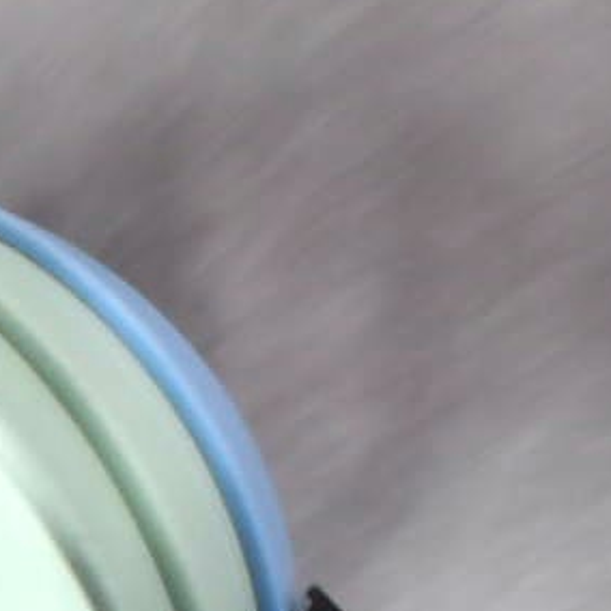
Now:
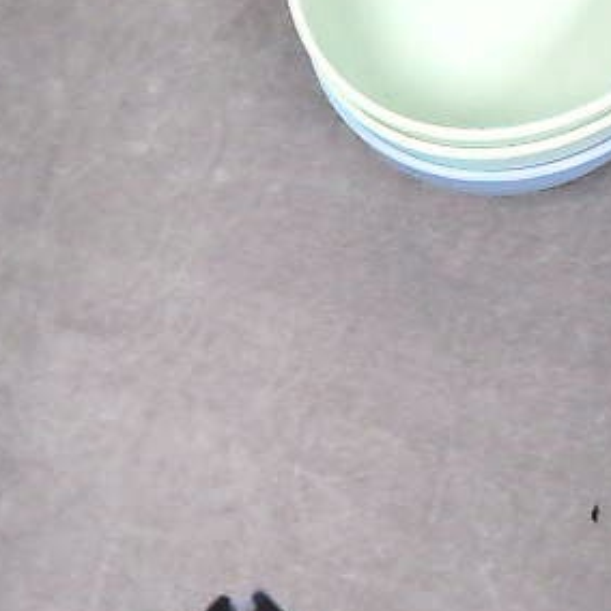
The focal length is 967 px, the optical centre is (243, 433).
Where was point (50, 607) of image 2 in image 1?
out of view
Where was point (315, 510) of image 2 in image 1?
out of view
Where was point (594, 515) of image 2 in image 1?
out of view
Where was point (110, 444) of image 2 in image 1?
out of view
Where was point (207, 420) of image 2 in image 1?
out of view
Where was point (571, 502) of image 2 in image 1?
out of view
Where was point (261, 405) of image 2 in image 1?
out of view
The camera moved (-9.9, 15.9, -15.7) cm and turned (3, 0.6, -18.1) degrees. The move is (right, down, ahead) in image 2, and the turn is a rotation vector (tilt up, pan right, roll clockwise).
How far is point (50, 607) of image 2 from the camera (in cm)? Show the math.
In image 1: out of view, so can't triangulate
Estimated depth ≈ 38.4 cm
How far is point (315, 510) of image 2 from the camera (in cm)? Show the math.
In image 1: out of view, so can't triangulate
Estimated depth ≈ 36.4 cm
